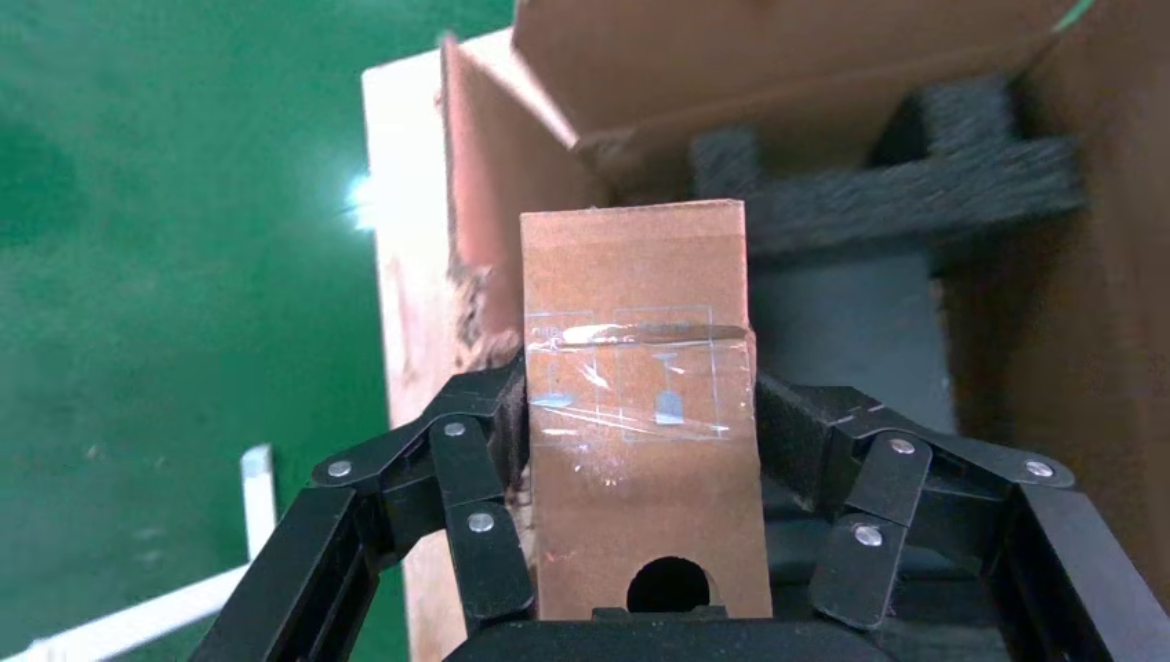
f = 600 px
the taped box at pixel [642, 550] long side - 8.3 centimeters
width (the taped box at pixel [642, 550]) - 5.2 centimeters
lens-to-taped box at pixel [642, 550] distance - 13.7 centimeters
